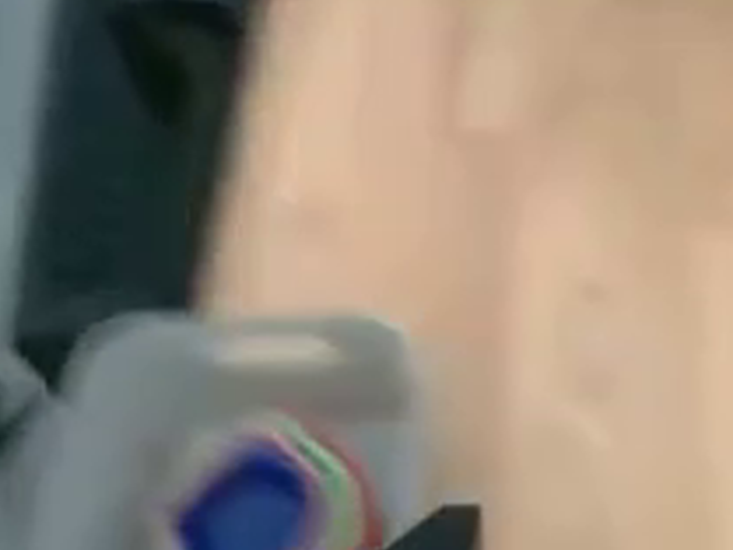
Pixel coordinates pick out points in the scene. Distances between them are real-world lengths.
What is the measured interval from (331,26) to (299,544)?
368 mm

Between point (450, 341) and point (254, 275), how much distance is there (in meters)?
0.114

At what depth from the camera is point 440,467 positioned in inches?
20.14

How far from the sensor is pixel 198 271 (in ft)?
2.000

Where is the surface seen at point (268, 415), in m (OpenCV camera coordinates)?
(-0.042, 0.064, 0.524)

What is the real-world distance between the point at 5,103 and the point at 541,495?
5.736ft

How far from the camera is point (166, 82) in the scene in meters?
0.680

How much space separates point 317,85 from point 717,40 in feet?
0.744

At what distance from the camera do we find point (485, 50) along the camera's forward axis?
0.657m

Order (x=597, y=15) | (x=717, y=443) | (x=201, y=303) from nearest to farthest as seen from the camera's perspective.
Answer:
(x=717, y=443)
(x=201, y=303)
(x=597, y=15)

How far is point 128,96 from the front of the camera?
691 mm

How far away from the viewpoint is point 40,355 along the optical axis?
594 millimetres

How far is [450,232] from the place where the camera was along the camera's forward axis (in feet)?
1.929

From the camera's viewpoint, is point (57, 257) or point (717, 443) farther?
point (57, 257)

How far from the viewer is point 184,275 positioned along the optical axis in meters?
0.597

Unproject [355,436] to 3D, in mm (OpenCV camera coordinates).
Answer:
(-3, 71, 503)

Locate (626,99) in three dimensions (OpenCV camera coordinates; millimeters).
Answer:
(141, -95, 612)

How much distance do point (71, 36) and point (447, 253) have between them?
0.963 ft

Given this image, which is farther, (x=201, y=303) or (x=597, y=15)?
(x=597, y=15)

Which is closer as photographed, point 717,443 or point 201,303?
point 717,443

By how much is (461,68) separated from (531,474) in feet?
0.846

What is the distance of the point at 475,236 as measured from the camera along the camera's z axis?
0.583 meters

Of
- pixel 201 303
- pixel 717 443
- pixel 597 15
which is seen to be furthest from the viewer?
pixel 597 15
